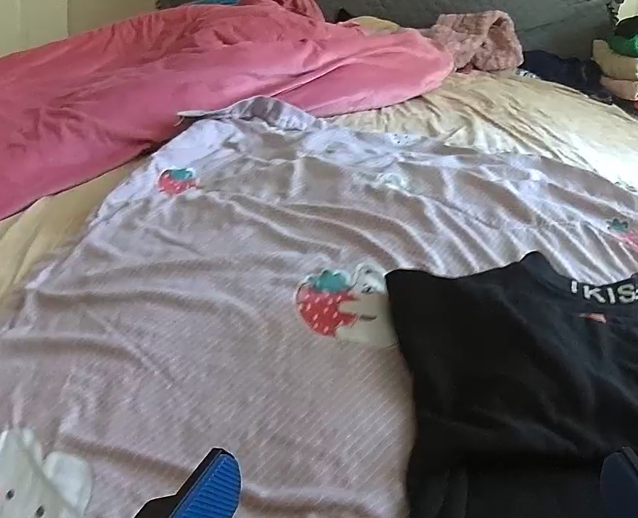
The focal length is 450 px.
Q1. What's the distance to the surface at (489, 394) from the camera position? Use cm.
A1. Roughly 25.3cm.

Q2. Check whether the camera can see a pink duvet. (Y/N)
A2. Y.

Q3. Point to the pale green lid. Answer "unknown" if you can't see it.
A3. unknown

